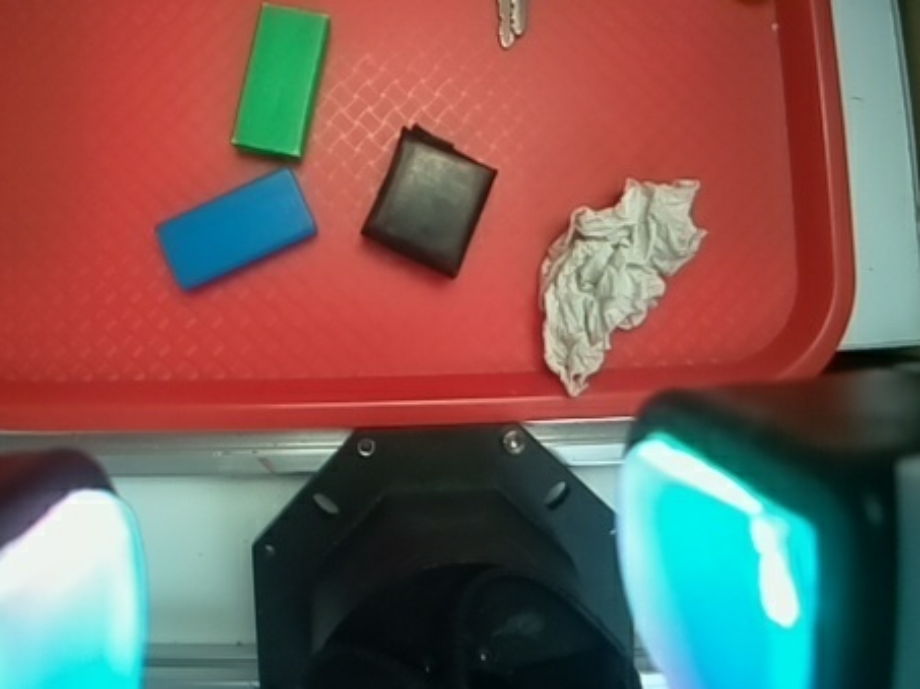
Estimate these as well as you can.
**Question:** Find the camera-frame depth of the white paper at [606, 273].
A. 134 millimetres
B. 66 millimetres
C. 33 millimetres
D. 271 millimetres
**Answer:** D. 271 millimetres

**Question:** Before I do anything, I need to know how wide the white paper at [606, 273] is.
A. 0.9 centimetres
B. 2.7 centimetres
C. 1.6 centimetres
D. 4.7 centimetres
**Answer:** D. 4.7 centimetres

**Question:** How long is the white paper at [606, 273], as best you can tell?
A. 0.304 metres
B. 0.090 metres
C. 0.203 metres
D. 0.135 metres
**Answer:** B. 0.090 metres

